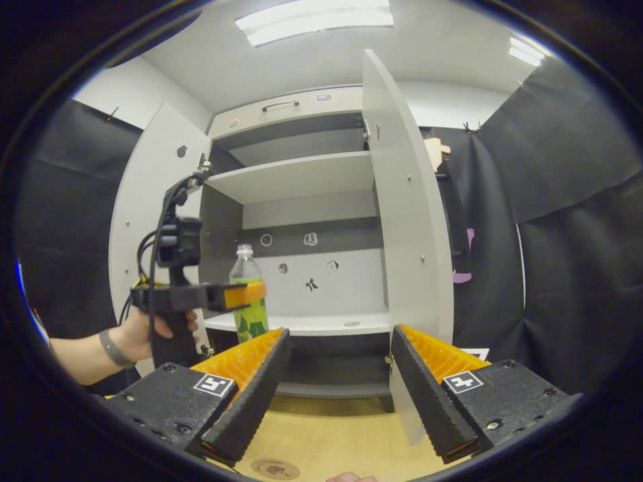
Check if the cabinet at (300, 181) is closer to camera than point (483, 369). Yes or no?
No.
How much farther off is point (214, 144) than point (420, 287) (centimeters)?
34.6 cm.
Where along the depth axis is point (500, 304), counting from the camera (centimeters)?
71.1 cm.
Say the depth of point (278, 164). Answer in centimeters.
49.0 cm.
Tell me if point (260, 137) is beyond 30 cm from the camera. Yes or no?
Yes.
I'd like the distance from the camera to point (241, 177). Answer in centimeters.
53.0 cm.
